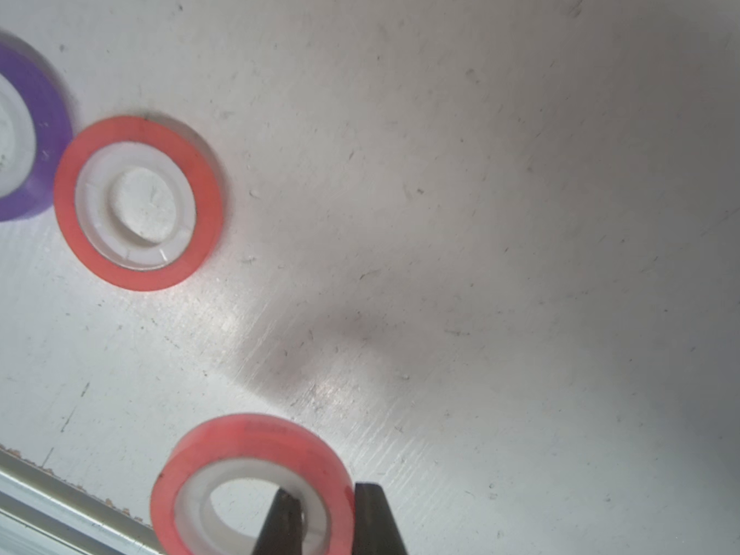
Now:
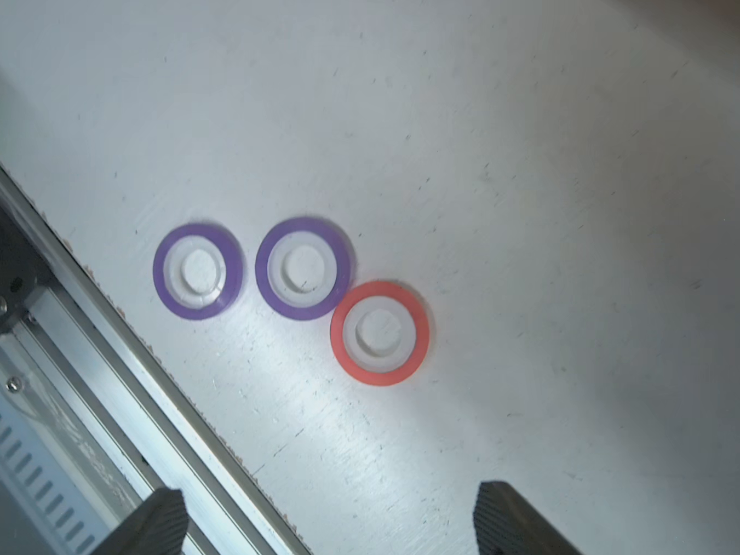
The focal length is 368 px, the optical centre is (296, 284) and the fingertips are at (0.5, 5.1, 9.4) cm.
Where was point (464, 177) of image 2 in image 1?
out of view
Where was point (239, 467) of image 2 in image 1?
[19, 462]
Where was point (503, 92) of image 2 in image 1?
out of view
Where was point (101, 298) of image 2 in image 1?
out of view
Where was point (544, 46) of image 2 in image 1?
out of view
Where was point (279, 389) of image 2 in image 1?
[31, 338]
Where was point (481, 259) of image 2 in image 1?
[267, 39]
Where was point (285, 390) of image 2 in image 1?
[40, 337]
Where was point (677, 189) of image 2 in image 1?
out of view
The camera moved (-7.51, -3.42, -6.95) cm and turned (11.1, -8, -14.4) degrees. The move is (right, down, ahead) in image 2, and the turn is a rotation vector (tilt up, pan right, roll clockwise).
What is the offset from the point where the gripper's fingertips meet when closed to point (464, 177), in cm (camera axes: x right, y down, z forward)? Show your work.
Match in image 1: out of view, so can't triangulate
Depth by eye ≈ 19.5 cm
Right of the camera ≈ 8.9 cm
Down from the camera ≈ -5.3 cm
Offset = (right, down, depth) − fingertips = (8.9, -5.3, 19.5) − (0.5, 5.1, 9.4) = (8.4, -10.4, 10.1) cm
Between the fingers? no
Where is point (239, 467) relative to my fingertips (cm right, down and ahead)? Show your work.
Match in image 1: (19, 462)
Lens distortion: small
Corrected for the turn = (19, 462) rotated by (-11.1, 8, 14.4) degrees = (28, 463)
Parallax in x = 28 − 239 = -211 px
Pixels from centre = 28 − 296 = -268 px
Depth = (focal length × move right − pixels from centre × move ahead) / parallax = (368 × (-7.51) − (-268) × (-6.95)) / (-211) = (-2763.68 − 1862.6) / (-211) = -4626.28 / (-211) = 21.9 cm
Right of the camera ≈ -3.4 cm
Down from the camera ≈ 10.2 cm
Offset = (right, down, depth) − fingertips = (-3.4, 10.2, 21.9) − (0.5, 5.1, 9.4) = (-3.9, 5.1, 12.5) cm
Between the fingers? no
